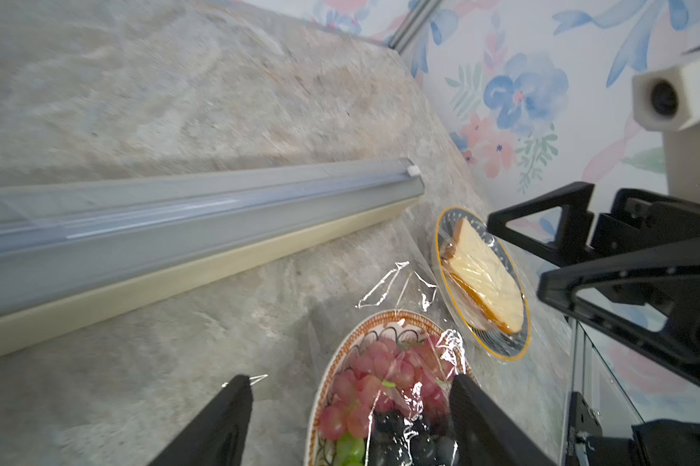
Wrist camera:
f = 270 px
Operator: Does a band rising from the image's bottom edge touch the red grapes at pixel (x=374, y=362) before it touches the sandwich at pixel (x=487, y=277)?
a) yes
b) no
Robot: a
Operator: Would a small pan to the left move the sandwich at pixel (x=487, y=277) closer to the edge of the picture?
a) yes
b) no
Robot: a
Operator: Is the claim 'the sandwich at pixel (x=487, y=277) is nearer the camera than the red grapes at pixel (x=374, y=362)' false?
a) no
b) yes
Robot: b
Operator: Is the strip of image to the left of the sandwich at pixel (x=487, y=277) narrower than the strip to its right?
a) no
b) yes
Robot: a
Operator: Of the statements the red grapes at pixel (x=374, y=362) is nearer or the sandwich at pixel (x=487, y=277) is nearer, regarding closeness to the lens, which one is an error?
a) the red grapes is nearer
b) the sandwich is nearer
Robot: b
